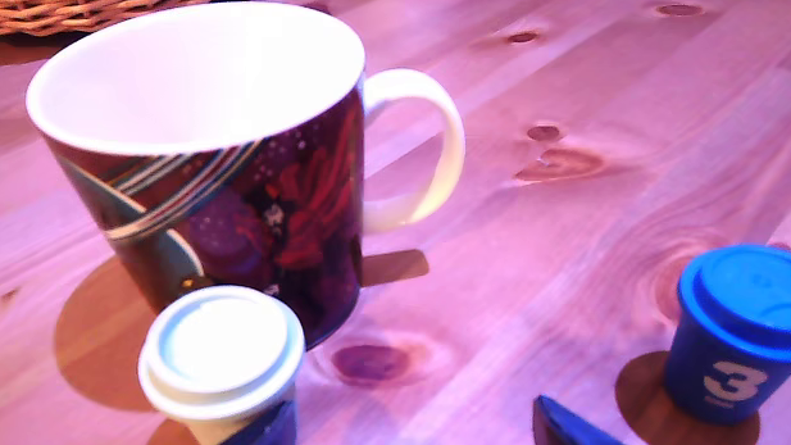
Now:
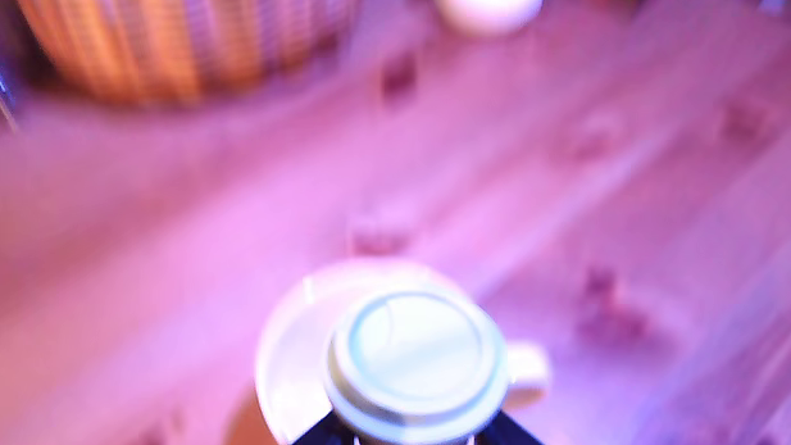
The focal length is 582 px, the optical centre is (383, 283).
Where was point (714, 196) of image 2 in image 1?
[662, 60]
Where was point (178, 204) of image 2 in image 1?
hidden
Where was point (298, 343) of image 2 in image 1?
[118, 94]
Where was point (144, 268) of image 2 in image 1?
[4, 167]
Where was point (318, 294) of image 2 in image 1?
[145, 38]
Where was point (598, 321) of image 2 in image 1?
[544, 163]
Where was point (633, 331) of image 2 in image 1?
[587, 167]
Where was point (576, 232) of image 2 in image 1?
[510, 99]
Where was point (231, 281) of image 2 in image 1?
hidden
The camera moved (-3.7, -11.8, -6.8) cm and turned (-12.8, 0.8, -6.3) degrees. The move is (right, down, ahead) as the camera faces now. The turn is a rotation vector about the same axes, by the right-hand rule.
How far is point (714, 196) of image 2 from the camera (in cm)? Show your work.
In image 1: (662, 60)
Lens distortion: small
Corrected for the turn = (662, 60) rotated by (12.8, -0.8, 6.3) degrees = (716, -66)
Parallax in y = -66 − 196 = -262 px
Pixels from centre = -66 − 283 = -349 px
Depth = (focal length × move down − pixels from centre × move ahead) ÷ parallax = (582 × (-11.8) − (-349) × (-6.8)) ÷ (-262) = (-6867.6 − 2373.2) ÷ (-262) = -9240.8 ÷ (-262) = 35.3 cm
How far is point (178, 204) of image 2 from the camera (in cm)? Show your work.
In image 1: hidden, so can't triangulate
Depth by eye ≈ 33.0 cm
